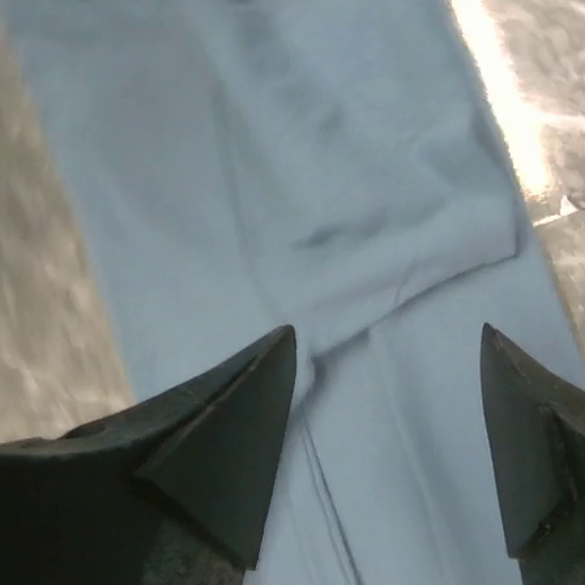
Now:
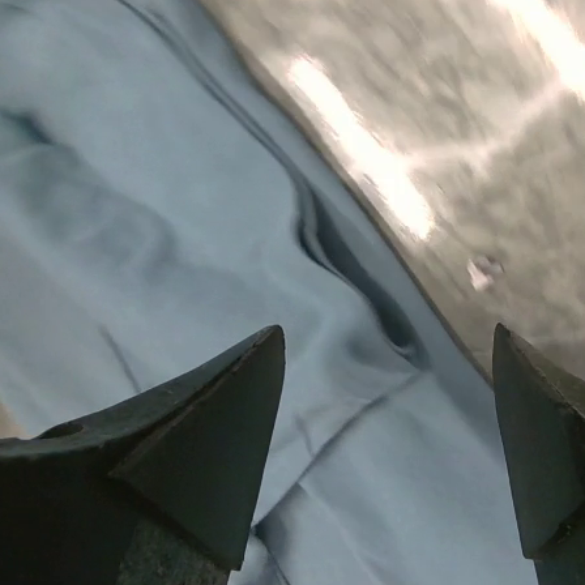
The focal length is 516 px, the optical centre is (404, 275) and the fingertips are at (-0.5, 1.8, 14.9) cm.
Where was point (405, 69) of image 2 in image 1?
[566, 61]
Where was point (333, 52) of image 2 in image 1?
[519, 33]
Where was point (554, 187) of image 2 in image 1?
out of view
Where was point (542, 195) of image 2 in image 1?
out of view
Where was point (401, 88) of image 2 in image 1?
[559, 72]
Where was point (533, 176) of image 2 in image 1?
out of view
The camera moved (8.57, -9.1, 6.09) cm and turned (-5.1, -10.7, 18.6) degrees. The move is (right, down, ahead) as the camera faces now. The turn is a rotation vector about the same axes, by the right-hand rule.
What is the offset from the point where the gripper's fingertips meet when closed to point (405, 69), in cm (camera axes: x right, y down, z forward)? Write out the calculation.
Same point in image 1: (566, 61)
Lens distortion: small
Without the rotation = (566, 61) rotated by (5.1, 10.7, -18.6) degrees = (592, -74)
Disparity in x = 592 - 405 = 187 px
Pixels from centre = 592 - 404 = 188 px
Depth = (focal length × move right - pixels from centre × move ahead) / disparity = (516 × 8.57 - 188 × 6.09) / 187 = (4422.12 - 1144.92) / 187 = 3277.2 / 187 = 17.5 cm
Right of the camera = (x - centre x) × depth / focal length = (405 - 404) × 17.5 / 516 = 0.0 cm
Down from the camera = (y - centre y) × depth / focal length = (69 - 275) × 17.5 / 516 = -7.0 cm
Offset = (right, down, depth) - fingertips = (0.0, -7.0, 17.5) - (-0.5, 1.8, 14.9) = (0.5, -8.8, 2.6) cm
Would closing now pinch that exact spot? no
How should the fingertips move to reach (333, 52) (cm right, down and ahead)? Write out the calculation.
Same point in image 1: (519, 33)
Lens distortion: small
Without the rotation = (519, 33) rotated by (5.1, 10.7, -18.6) degrees = (531, -82)
Disparity in x = 531 - 333 = 198 px
Pixels from centre = 531 - 404 = 127 px
Depth = (focal length × move right - pixels from centre × move ahead) / disparity = (516 × 8.57 - 127 × 6.09) / 198 = (4422.12 - 773.43) / 198 = 3648.69 / 198 = 18.4 cm
Right of the camera = (x - centre x) × depth / focal length = (333 - 404) × 18.4 / 516 = -2.5 cm
Down from the camera = (y - centre y) × depth / focal length = (52 - 275) × 18.4 / 516 = -8.0 cm
Offset = (right, down, depth) - fingertips = (-2.5, -8.0, 18.4) - (-0.5, 1.8, 14.9) = (-2.0, -9.8, 3.5) cm
Would closing now pinch that exact spot? no
